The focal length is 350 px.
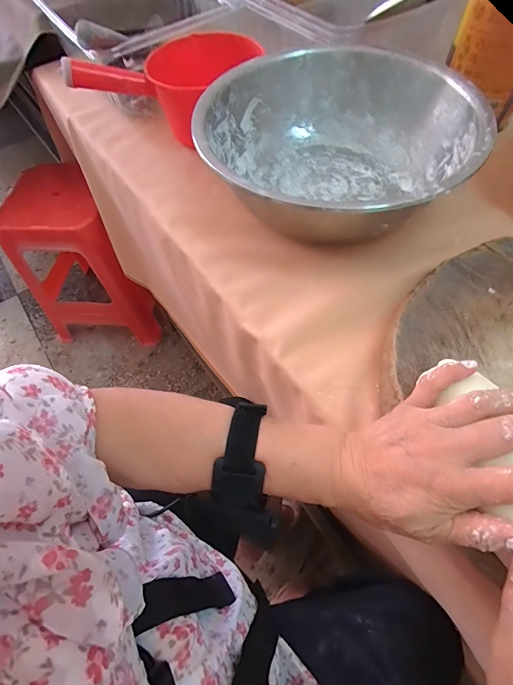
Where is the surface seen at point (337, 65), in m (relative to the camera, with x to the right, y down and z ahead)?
(0.119, -0.406, 0.512)

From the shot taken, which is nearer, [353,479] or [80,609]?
[80,609]

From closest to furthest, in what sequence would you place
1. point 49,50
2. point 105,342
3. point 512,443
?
point 512,443 < point 49,50 < point 105,342

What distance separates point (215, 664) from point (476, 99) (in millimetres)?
620

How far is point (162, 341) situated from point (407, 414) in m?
1.034

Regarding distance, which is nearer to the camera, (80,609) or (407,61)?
(80,609)

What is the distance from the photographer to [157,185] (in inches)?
20.96

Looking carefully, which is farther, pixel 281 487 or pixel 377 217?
pixel 377 217

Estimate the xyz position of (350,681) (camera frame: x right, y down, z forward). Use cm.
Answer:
(9.8, 35.5, 36.6)

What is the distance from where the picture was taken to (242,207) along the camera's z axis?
0.485m

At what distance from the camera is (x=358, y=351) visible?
0.370 metres

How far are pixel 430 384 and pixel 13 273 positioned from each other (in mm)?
1614

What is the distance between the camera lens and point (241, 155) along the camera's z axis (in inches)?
20.55

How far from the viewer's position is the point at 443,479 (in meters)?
0.209

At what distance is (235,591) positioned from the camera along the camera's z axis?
0.349 meters

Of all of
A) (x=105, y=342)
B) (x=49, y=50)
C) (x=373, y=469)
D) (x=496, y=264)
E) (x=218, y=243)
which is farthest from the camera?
(x=105, y=342)

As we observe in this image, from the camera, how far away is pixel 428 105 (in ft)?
1.566

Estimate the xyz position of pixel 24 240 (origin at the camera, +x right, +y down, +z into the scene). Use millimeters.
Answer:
(-582, -255, 880)

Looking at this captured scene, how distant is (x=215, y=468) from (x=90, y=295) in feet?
4.271

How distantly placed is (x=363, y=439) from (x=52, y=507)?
0.199 m

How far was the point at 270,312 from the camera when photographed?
403 mm

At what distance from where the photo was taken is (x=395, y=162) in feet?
1.737

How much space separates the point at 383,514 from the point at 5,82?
1.103 metres
